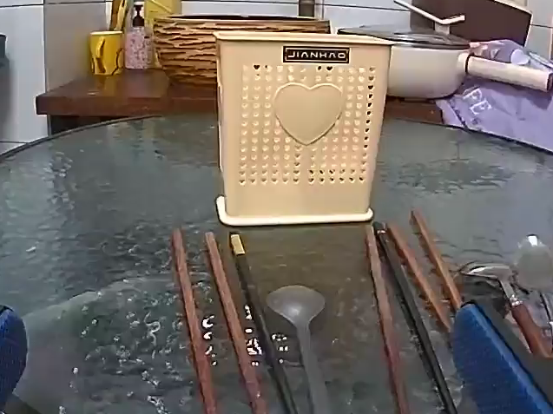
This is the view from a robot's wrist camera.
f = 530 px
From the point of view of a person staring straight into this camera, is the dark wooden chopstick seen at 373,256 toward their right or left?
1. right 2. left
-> 2
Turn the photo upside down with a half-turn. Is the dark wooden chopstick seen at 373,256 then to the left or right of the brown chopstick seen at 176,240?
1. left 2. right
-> 1
